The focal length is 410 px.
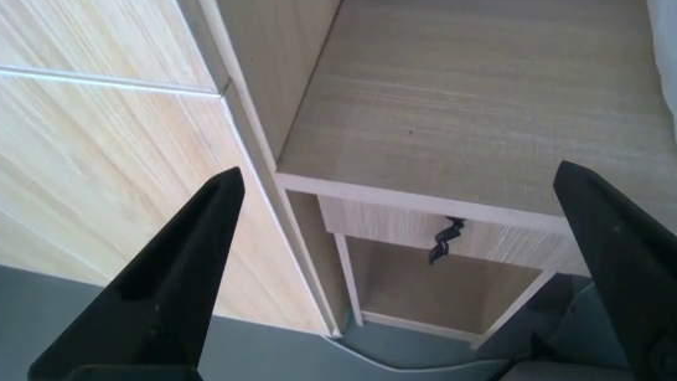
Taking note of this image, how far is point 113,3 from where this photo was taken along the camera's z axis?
0.757 ft

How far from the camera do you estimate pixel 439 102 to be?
15.79 inches

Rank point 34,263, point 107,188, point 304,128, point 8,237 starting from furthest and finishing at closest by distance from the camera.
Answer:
point 34,263, point 8,237, point 107,188, point 304,128

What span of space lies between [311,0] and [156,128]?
0.191 meters

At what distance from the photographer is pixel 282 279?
594 mm

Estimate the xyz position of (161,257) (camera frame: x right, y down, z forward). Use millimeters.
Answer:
(-40, 15, 94)

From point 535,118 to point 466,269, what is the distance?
57.6 cm

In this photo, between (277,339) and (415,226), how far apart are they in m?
0.668

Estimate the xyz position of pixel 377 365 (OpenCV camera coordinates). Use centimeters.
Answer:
(8.9, 39.8, 91.3)

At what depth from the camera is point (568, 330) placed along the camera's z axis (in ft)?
2.984

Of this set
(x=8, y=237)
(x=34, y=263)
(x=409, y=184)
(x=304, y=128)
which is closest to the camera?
(x=409, y=184)

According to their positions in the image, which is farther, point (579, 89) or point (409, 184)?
point (579, 89)

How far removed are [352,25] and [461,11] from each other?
0.131 m

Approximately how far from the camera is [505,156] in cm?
36.1

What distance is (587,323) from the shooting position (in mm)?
913

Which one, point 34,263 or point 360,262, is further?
point 34,263

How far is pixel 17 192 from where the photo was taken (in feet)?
1.669

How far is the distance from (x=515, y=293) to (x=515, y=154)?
0.330 meters

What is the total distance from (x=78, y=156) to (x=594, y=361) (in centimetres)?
103.6

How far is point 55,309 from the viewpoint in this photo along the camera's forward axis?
1.068m

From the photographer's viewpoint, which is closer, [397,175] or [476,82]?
[397,175]

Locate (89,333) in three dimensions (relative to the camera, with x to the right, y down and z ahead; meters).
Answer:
(-0.045, 0.026, 0.075)

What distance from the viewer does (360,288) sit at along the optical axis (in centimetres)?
78.2
